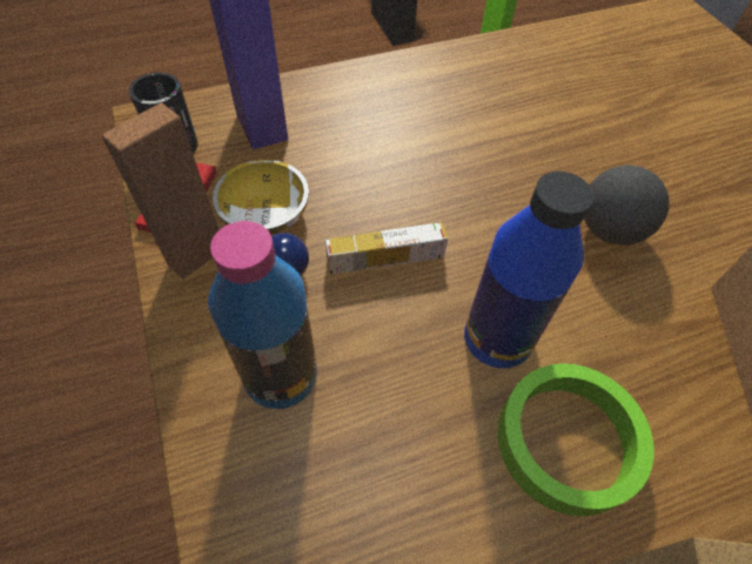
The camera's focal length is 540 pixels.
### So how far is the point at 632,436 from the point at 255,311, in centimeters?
26.1

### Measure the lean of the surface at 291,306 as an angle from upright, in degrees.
25

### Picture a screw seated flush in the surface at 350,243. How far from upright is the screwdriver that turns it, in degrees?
0

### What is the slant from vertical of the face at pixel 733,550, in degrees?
89

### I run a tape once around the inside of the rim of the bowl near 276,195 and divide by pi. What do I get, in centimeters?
7.4

